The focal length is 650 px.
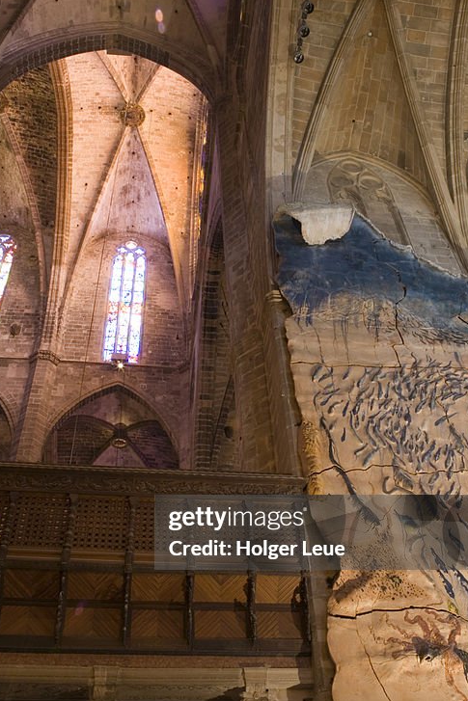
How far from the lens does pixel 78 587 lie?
551 cm

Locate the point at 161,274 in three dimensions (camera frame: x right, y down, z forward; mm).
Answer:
(-2103, -2208, 18936)

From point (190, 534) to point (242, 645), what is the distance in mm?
1038

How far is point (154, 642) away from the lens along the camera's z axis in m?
5.34

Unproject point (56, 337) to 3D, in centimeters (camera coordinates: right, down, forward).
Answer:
(-451, -34, 1647)

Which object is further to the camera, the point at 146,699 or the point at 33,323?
the point at 33,323

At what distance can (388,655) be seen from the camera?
16.9 feet

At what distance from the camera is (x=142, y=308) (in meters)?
18.2

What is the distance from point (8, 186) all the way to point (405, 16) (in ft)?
40.1

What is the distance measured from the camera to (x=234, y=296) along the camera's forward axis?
8954 millimetres

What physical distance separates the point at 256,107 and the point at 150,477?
6.71 meters

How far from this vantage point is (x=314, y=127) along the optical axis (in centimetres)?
1002

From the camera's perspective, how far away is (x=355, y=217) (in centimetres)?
896

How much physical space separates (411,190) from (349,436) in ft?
18.8

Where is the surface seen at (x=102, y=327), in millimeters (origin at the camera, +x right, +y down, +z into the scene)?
(-3519, -616, 17415)

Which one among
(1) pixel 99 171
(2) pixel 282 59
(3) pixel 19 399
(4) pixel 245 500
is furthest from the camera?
(1) pixel 99 171

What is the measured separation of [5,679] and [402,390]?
15.4ft

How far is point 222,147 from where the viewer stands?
11.0 metres

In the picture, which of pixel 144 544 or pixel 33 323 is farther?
pixel 33 323

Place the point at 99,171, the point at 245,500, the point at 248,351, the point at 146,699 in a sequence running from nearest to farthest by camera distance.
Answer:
the point at 146,699, the point at 245,500, the point at 248,351, the point at 99,171

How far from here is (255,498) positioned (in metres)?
6.08

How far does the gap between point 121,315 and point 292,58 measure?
9.59 m

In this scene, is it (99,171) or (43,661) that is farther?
(99,171)
